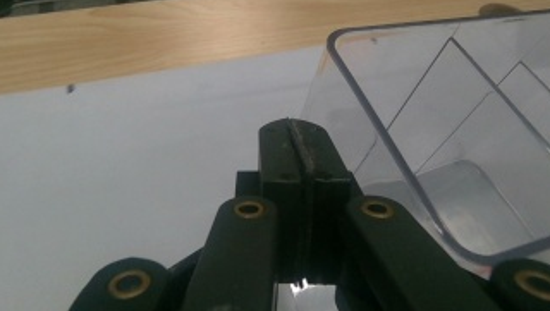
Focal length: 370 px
Need depth of the spot at pixel [177, 138] from the camera. Use millimeters. Roughly is fine. Leave out the unit. -> 200
Need to know if the spot at pixel [265, 50] is further from the camera than the spot at pixel [48, 195]. Write 1 for yes and 0 for no. -> 1
What's the distance to the spot at pixel [0, 146] from the camera position, in millimeters? Roughly is fine. Leave out the unit. -> 182
Could you tell me how far apart the spot at pixel [141, 90] and the spot at pixel [100, 126] really are, in millimeters? Roughly is fine. Leave out the unit. -> 33
Which one is farther, camera-wise: the spot at pixel [100, 126] or the spot at pixel [0, 85]? -> spot at pixel [0, 85]
